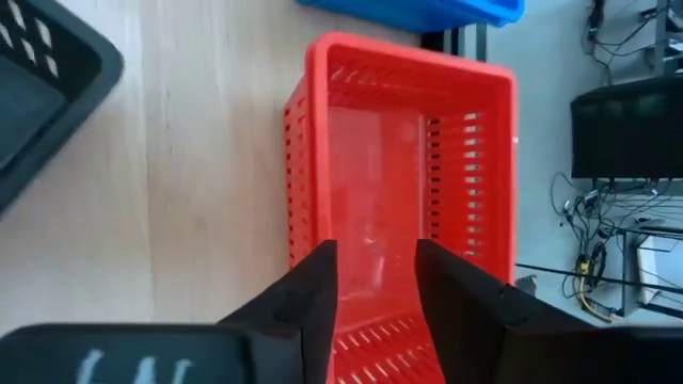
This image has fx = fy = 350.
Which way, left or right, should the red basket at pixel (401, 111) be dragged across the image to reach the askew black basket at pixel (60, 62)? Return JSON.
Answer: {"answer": "left"}
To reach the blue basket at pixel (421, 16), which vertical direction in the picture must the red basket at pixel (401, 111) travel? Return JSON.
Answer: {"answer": "up"}
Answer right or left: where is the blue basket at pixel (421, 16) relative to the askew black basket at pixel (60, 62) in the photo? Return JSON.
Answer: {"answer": "right"}
